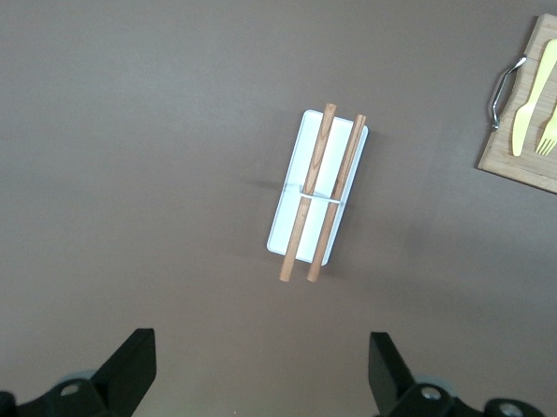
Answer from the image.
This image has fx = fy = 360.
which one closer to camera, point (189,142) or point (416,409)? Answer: Point (416,409) is closer to the camera.
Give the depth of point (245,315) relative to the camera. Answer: It's 641 millimeters away.
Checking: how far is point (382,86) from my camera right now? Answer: The camera is 570 millimeters from point (382,86).
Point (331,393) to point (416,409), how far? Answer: ~625 millimeters
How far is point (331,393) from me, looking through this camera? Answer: Maybe 651 millimeters.
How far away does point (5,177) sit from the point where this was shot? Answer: Around 634 millimeters.
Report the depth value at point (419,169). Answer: The depth is 584 millimeters.
